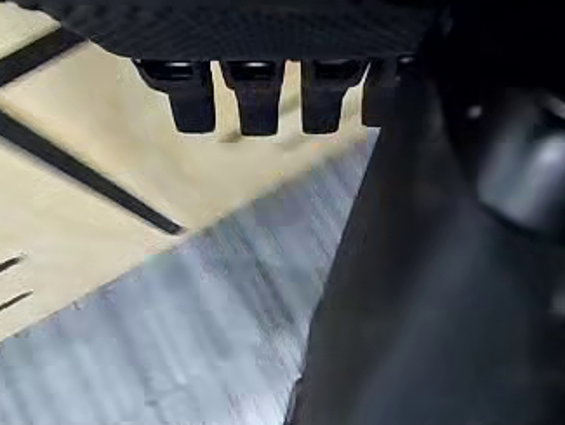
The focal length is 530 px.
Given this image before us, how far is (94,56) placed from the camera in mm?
187

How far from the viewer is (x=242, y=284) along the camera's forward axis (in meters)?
0.648

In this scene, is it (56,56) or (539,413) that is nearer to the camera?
(539,413)

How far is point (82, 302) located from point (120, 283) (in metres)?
0.054

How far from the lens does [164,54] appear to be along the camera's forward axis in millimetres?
85

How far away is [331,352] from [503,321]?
0.026 metres

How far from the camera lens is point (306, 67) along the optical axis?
126mm

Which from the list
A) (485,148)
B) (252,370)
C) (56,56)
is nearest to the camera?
(485,148)

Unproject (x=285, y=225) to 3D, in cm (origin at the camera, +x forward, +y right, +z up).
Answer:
(65.2, 0.5, -1.5)

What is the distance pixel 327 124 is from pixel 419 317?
0.110 metres

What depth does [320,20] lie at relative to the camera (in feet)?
0.219

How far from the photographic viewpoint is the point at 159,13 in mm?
68

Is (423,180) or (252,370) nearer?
(423,180)

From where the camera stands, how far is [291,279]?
64.4cm

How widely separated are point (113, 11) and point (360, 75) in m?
0.077

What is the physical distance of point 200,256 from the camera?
656mm

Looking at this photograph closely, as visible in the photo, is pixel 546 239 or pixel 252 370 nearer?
pixel 546 239

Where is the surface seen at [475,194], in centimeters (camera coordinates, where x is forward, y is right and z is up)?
(4.9, 1.8, 0.2)

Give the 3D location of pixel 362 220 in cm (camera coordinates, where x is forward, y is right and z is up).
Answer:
(6.4, 1.0, -0.1)

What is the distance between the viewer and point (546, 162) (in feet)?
0.148

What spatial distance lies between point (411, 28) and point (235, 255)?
23.43 inches

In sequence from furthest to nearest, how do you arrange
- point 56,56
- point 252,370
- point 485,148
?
point 252,370 → point 56,56 → point 485,148

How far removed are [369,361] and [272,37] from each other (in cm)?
4.6
